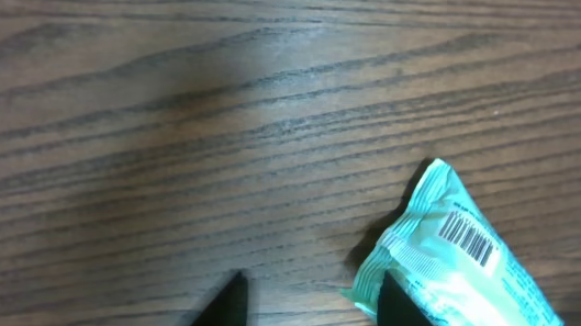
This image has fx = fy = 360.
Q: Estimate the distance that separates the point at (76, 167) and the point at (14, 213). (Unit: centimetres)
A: Approximately 3.1 cm.
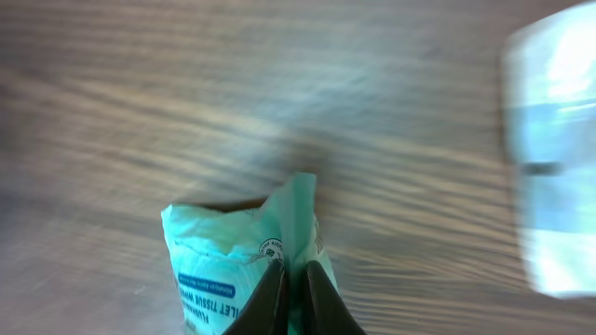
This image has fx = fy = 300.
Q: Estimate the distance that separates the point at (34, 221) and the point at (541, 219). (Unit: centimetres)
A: Approximately 29.3 cm.
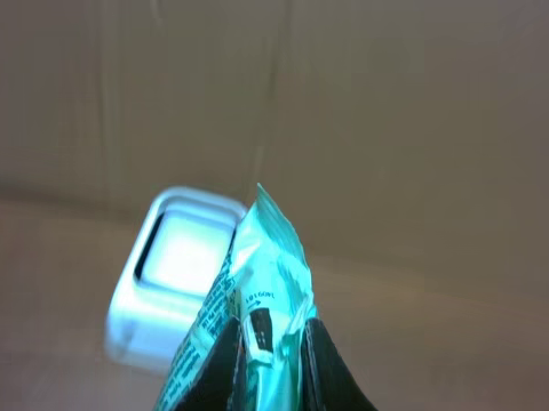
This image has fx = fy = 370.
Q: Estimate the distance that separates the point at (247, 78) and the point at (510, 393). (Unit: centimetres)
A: Approximately 40.0 cm.
